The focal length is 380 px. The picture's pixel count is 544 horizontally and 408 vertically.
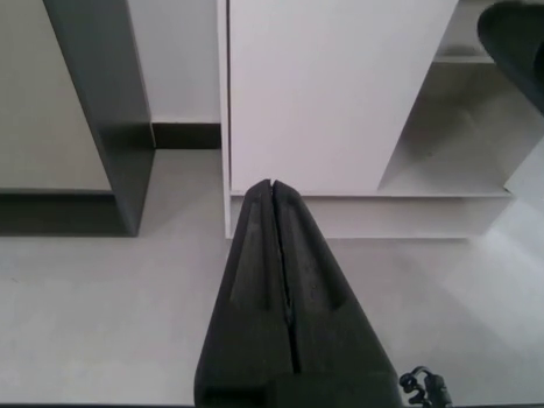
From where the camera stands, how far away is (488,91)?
0.836 meters

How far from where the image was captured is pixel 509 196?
755mm

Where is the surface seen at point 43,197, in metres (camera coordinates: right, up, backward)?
(-0.503, 0.014, -0.796)

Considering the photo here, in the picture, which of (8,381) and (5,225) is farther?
(5,225)

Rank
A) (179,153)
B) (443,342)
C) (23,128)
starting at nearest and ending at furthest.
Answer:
(23,128) < (443,342) < (179,153)

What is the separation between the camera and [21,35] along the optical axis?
0.453 metres

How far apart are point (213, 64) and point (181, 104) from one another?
13.3 centimetres

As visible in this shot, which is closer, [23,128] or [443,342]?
[23,128]

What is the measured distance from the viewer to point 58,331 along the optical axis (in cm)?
67.3

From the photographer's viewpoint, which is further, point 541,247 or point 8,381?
point 541,247

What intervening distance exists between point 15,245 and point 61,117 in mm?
384

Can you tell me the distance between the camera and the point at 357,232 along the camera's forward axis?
846 mm

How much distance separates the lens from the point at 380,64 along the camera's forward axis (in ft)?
1.778

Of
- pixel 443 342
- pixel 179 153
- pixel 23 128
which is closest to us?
pixel 23 128

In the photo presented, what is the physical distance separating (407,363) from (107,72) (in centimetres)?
73.3

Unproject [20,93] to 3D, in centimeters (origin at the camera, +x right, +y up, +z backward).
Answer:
(-35.9, 15.7, -51.3)

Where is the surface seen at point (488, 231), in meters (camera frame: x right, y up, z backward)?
(0.471, -0.061, -0.867)

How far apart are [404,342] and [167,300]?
1.521ft

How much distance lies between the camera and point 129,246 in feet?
2.604

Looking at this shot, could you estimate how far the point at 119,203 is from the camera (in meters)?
0.710

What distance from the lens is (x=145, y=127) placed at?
33.85 inches

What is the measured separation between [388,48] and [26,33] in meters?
0.467

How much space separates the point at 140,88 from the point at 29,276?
1.509ft
